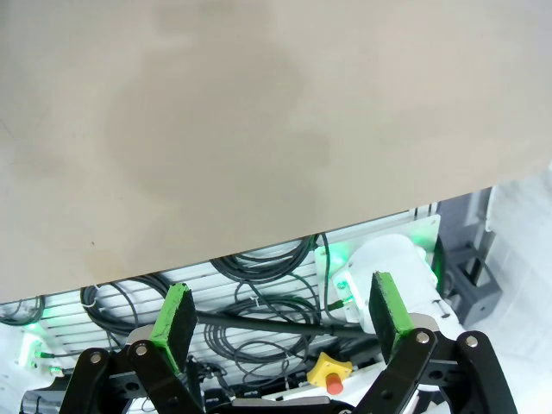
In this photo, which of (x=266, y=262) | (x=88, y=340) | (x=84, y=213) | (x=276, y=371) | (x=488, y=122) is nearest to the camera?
(x=84, y=213)

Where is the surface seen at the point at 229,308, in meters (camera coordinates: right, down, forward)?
(-0.087, 0.169, 0.553)

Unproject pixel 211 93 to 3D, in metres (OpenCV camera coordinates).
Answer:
(-0.049, -0.092, 0.218)

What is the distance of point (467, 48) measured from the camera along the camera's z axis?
0.224 meters

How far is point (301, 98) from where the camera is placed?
233 mm

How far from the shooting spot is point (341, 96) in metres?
0.236

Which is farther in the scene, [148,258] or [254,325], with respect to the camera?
[254,325]

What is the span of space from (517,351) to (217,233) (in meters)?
2.118

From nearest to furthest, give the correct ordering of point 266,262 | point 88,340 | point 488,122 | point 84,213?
point 84,213 < point 488,122 < point 266,262 < point 88,340

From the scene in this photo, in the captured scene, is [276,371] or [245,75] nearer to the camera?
[245,75]

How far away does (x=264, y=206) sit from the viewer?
0.921ft

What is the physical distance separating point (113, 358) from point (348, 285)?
46.8 cm

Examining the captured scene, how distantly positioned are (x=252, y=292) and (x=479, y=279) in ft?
5.683

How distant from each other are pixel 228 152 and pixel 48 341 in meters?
0.639

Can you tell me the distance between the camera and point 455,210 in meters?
1.568

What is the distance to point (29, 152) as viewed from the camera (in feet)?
0.674

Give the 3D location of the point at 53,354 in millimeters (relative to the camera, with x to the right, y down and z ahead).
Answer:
(-495, 307, 517)

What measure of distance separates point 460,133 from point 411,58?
0.330ft

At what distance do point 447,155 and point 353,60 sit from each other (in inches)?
5.73

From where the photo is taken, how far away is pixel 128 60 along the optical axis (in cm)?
19.0

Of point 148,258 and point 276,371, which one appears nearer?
point 148,258

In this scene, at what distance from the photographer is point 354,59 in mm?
220

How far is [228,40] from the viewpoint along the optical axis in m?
0.198
